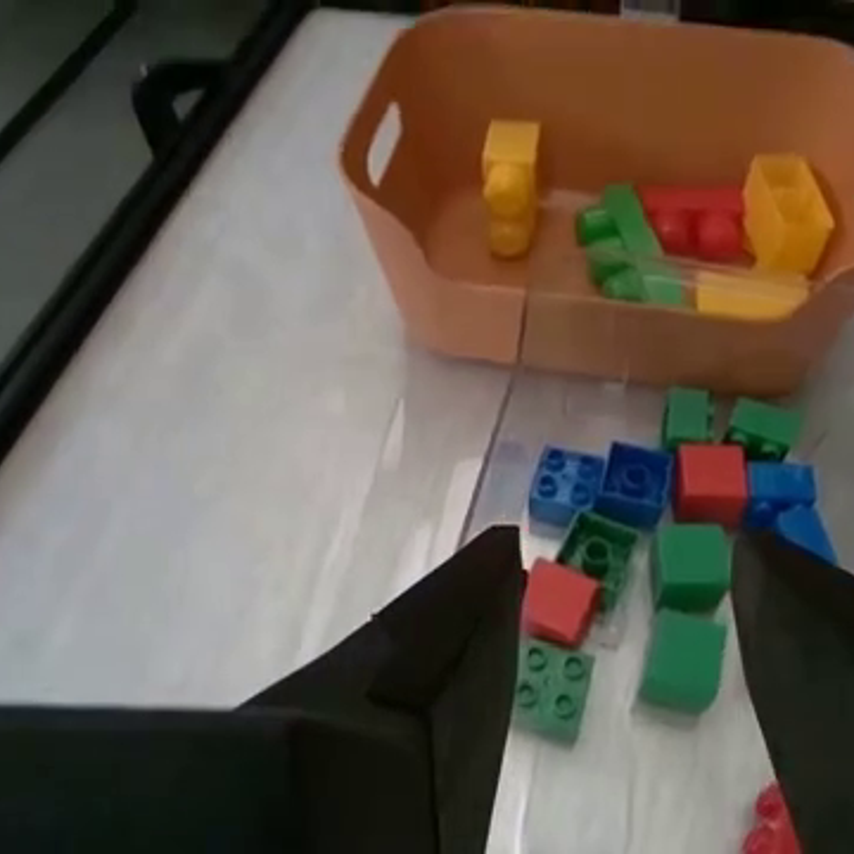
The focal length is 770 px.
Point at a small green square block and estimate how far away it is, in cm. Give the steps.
Position in the image: (553, 686)
Edges: (538, 731), (559, 648)
Size in the image = √((559 − 538)² + (731 − 648)²) = 86 px
Actual size ≈ 3.4 cm
Depth = focal length × actual size / size in the image = 770 × 3.4 / 86 = 30.4 cm
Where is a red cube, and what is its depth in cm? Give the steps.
Position in the image: (710, 463)
Edges: (677, 485), (746, 485)
Size in the image = 746 − 677 = 69 px
Actual size ≈ 3.3 cm
Depth = focal length × actual size / size in the image = 770 × 3.3 / 69 = 36.8 cm
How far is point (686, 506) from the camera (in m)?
0.370
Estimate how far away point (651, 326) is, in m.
0.386
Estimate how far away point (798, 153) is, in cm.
48.2
